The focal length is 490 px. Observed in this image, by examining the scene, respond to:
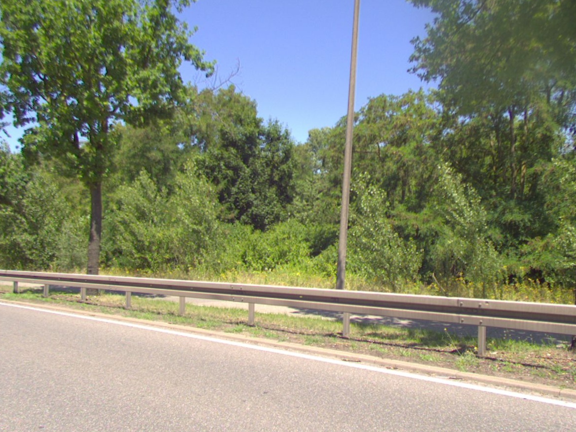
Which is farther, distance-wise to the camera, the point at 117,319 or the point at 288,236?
the point at 288,236

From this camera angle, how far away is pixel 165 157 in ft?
105

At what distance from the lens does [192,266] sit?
21.3 m

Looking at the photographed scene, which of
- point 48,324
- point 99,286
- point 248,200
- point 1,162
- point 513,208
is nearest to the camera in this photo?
point 48,324

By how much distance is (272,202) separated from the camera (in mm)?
32511

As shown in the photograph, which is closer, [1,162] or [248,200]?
[1,162]

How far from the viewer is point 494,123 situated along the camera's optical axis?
20.3m

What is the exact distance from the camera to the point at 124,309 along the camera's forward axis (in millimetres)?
10861

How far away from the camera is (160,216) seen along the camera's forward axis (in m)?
25.7

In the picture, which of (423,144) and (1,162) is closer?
(423,144)

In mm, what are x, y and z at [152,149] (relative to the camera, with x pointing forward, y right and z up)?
(30255, -8209, 3914)

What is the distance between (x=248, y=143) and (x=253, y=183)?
2.45 m

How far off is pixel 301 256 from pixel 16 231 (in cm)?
1647

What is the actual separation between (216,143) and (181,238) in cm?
1268

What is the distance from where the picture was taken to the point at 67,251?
26432 millimetres

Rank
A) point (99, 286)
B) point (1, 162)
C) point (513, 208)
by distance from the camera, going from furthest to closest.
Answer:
point (1, 162)
point (513, 208)
point (99, 286)

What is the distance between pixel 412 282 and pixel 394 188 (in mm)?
7508

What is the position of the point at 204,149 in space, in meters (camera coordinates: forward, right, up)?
(36.05, -6.05, 4.64)

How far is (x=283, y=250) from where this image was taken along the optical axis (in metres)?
22.7

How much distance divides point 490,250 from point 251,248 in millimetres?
13675

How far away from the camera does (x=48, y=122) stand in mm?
13227

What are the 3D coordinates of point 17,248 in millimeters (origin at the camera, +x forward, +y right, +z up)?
(29033, -15848, -1834)

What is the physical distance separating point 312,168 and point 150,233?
26.8m
